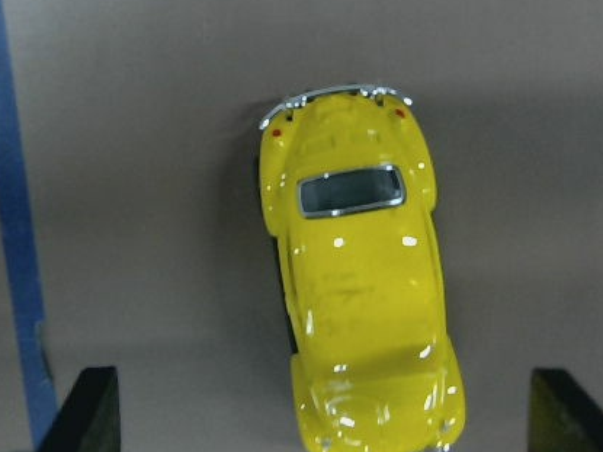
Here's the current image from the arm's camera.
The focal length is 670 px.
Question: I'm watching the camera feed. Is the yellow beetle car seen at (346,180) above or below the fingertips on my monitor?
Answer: Above

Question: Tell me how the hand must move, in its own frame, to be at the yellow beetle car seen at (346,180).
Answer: 0.3in right, 1.9in up, 0.5in forward

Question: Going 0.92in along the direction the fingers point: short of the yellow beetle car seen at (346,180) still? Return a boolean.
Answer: False

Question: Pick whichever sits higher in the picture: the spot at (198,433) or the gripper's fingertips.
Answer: The gripper's fingertips

